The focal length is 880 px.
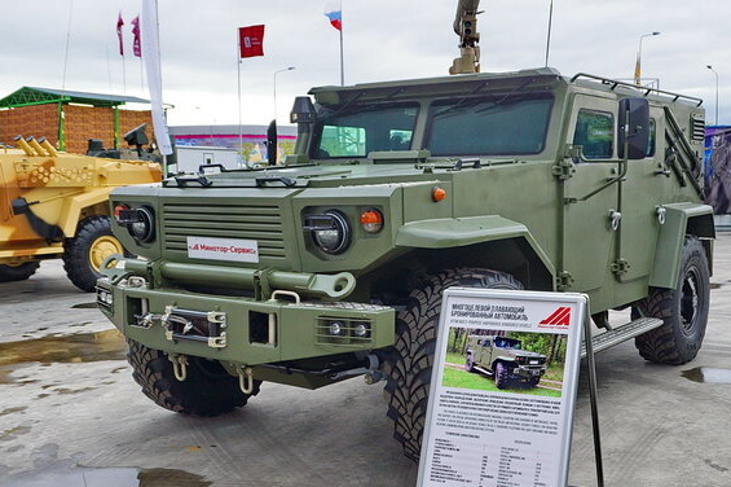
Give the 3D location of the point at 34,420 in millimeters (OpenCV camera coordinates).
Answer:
(-2021, 1081, 5523)

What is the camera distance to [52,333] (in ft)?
28.0

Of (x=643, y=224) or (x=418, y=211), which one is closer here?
(x=418, y=211)

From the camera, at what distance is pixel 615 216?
17.6ft

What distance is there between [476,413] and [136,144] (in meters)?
8.32

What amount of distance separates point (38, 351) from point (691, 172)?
558 cm

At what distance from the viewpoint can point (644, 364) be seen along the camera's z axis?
6.50 m

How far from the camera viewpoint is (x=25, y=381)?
6599mm

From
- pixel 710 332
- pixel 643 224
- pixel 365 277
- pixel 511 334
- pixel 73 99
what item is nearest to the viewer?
pixel 511 334

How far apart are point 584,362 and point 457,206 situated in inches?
107

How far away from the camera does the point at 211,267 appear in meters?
4.34

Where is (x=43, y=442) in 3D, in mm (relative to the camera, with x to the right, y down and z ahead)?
(-1801, 1114, 5055)

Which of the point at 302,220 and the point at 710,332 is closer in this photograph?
the point at 302,220

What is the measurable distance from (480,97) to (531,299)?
2.08 m

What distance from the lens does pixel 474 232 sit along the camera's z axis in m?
3.87

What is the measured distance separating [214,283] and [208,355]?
1.34ft

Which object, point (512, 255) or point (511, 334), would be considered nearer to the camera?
point (511, 334)

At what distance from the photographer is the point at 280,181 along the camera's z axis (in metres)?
4.19

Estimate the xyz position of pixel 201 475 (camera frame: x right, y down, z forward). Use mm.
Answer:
(-805, 1142, 4385)

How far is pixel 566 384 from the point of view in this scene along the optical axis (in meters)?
3.27

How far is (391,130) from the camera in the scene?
5.47m

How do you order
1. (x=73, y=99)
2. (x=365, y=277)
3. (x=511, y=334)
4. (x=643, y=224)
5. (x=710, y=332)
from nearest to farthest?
(x=511, y=334)
(x=365, y=277)
(x=643, y=224)
(x=710, y=332)
(x=73, y=99)

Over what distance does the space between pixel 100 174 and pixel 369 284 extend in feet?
26.9
